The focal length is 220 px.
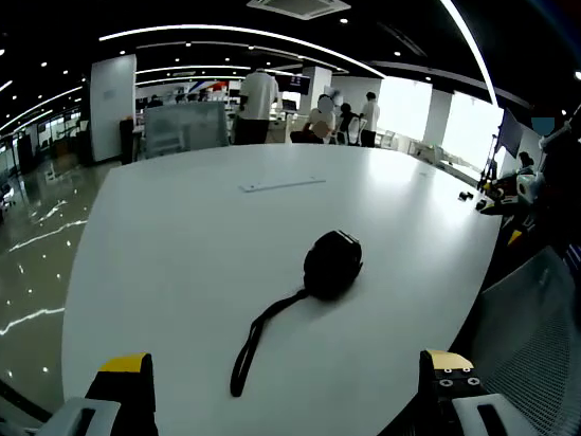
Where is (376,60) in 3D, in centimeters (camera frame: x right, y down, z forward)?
(215.4, -422.1, 452.9)

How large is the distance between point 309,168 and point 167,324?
75.9 cm

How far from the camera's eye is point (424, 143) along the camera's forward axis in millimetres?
4574

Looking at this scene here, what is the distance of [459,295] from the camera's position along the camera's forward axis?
327 mm

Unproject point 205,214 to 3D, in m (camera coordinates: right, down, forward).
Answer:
(-0.191, -0.012, 0.484)

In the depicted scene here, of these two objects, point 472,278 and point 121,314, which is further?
point 472,278

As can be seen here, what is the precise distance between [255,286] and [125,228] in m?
0.340

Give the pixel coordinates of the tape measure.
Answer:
[333, 264]

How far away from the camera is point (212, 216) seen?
18.76 inches

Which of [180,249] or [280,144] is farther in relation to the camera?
[280,144]

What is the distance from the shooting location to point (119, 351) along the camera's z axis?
0.178 m

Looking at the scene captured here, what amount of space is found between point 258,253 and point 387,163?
1200 mm

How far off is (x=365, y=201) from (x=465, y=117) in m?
5.223

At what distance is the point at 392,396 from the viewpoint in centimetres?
17.5

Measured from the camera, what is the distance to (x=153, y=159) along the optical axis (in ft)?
2.929

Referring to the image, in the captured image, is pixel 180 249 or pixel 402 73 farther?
pixel 402 73

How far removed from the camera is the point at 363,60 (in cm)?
479.9

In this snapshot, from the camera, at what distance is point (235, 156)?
960mm
